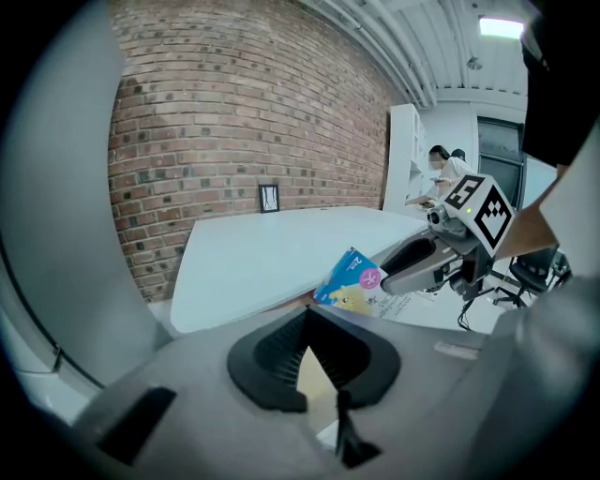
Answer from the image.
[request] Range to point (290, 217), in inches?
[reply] 27.2 inches
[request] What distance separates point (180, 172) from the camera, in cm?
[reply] 47.1 centimeters
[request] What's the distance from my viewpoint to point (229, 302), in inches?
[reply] 7.0 inches
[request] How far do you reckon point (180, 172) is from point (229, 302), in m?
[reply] 0.646 meters
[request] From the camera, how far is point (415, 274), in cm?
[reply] 14.3 centimeters
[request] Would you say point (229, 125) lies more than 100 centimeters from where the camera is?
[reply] no
